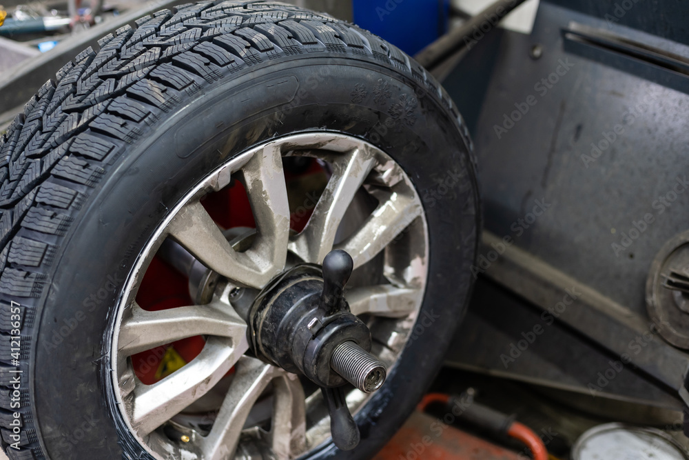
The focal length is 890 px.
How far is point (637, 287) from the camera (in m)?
1.46
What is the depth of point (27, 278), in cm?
92.3
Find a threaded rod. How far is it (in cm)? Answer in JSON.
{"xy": [358, 367], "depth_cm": 101.2}
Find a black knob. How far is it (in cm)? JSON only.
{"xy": [335, 279], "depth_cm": 99.5}
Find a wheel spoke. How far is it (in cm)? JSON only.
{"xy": [268, 210], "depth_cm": 105.5}
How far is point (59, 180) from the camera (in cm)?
93.3
